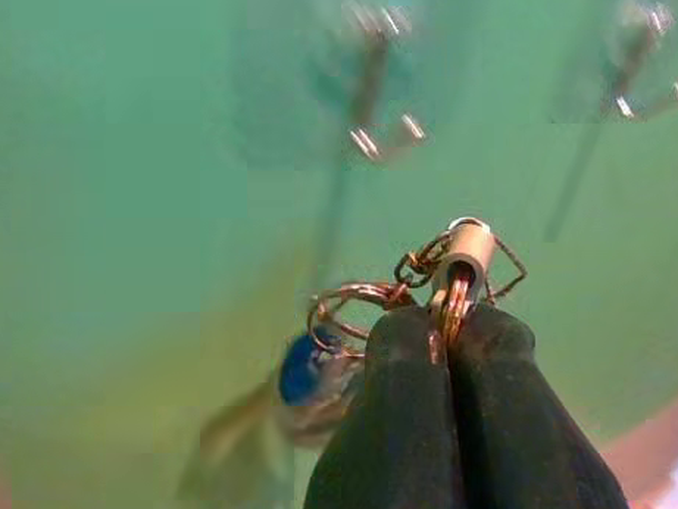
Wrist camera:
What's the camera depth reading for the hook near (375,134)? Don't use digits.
Five inches
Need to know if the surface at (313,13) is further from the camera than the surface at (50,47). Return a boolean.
True
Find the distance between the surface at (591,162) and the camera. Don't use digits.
Eight inches
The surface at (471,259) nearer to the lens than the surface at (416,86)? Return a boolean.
True
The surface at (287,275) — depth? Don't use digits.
Six inches
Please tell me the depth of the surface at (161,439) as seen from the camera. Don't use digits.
Six inches
